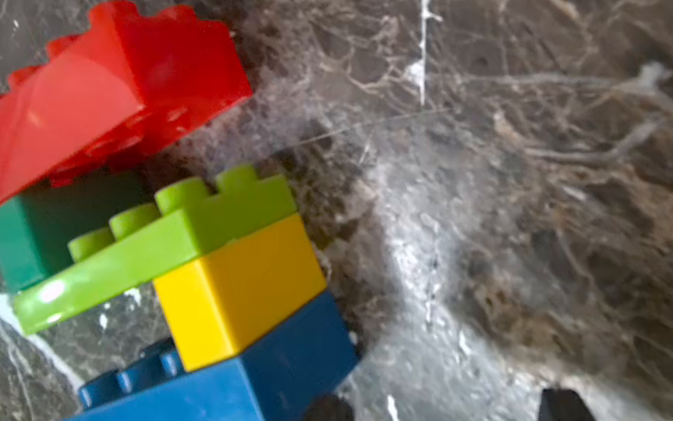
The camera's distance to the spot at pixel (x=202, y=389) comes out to 12.1 cm.
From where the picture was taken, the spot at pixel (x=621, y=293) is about 10.1 cm away.
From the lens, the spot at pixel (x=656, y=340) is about 10.0 cm away.
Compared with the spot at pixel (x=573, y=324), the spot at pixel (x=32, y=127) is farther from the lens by 2.5 cm.
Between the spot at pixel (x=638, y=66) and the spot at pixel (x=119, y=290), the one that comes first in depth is the spot at pixel (x=638, y=66).
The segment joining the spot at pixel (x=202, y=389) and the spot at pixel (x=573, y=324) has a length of 7.8 cm.
